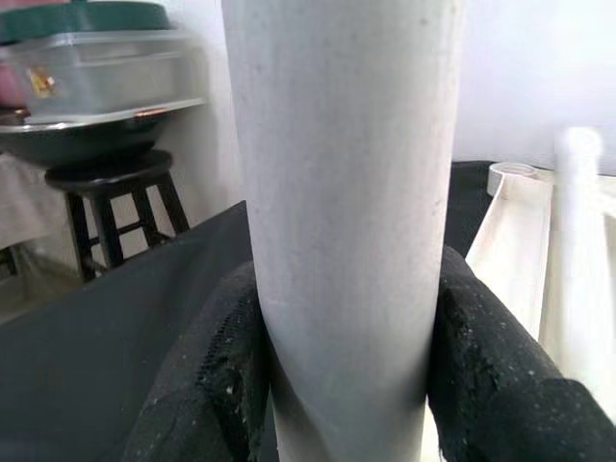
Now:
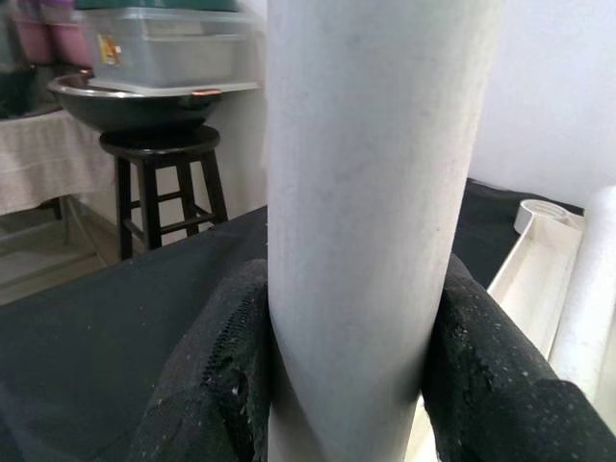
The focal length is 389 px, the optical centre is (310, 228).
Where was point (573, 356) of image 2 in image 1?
[571, 294]
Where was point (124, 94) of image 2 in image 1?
[64, 125]
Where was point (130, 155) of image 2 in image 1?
[80, 188]
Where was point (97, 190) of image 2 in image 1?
[51, 232]
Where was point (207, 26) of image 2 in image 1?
[141, 46]
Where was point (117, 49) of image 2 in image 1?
[50, 80]
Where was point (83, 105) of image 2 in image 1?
[22, 143]
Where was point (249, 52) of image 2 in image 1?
[191, 68]
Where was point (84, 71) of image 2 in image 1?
[19, 111]
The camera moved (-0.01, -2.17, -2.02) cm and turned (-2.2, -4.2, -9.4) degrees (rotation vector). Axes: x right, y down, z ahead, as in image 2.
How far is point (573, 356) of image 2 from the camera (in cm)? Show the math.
Same point in image 1: (571, 294)
Lens distortion: small
With the camera's turn undone = (571, 294) rotated by (2.2, 4.2, 9.4) degrees = (598, 328)
Parallax in y = 328 - 356 = -28 px
Pixels from centre = 328 - 228 = 100 px
Depth = (focal length * move down - pixels from centre * move ahead) / parallax = (389 * (-2.17) - 100 * (-2.02)) / (-28) = (-844.13 - (-202)) / (-28) = -642.13 / (-28) = 22.9 cm
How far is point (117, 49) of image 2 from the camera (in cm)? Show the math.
Same point in image 1: (50, 80)
Lens distortion: small
With the camera's turn undone = (50, 80) rotated by (2.2, 4.2, 9.4) degrees = (113, 32)
Parallax in y = 32 - 49 = -17 px
Pixels from centre = 32 - 228 = -196 px
Depth = (focal length * move down - pixels from centre * move ahead) / parallax = (389 * (-2.17) - (-196) * (-2.02)) / (-17) = (-844.13 - 395.92) / (-17) = -1240.05 / (-17) = 72.9 cm
